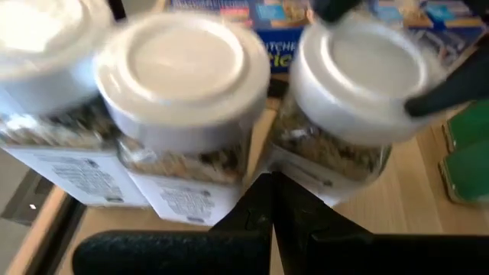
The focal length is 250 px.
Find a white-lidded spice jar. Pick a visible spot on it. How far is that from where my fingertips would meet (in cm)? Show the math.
Where the fingertips would meet: at (268, 182), depth: about 11.0 cm
White-lidded spice jar: at (182, 61), depth: about 6.4 cm
Forward = object depth - fingertip depth = 6.4 - 11.0 = -4.6 cm
Right of the fingertips: about -2.7 cm
Down from the fingertips: about -3.9 cm
Total distance = sqrt(forward^2 + right^2 + down^2) = sqrt((-4.6)^2 + (-2.7)^2 + (-3.9)^2) = 6.6 cm
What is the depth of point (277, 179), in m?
0.09
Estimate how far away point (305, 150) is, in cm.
8.9
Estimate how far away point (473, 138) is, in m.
0.21
